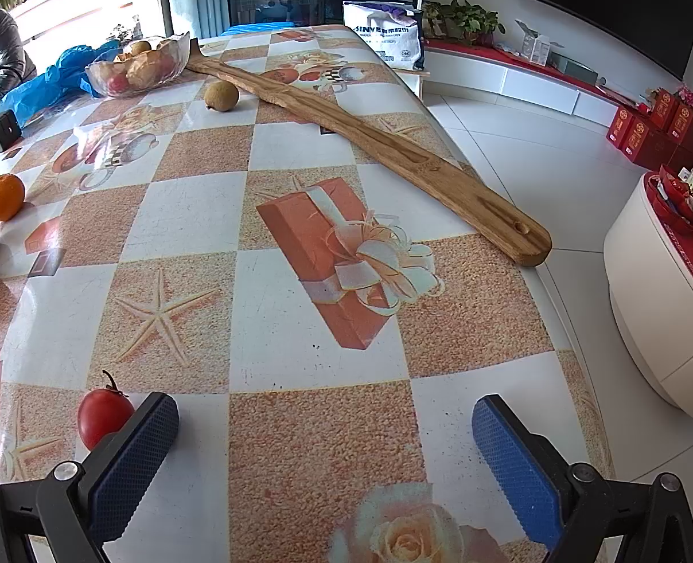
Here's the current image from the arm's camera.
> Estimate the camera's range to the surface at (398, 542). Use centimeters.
8.4 cm
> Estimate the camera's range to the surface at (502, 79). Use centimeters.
157.4 cm
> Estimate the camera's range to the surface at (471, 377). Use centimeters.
11.9 cm
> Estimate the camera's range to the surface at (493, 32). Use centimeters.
154.8 cm
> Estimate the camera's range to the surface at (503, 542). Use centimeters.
8.2 cm
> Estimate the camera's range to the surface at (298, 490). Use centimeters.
9.4 cm
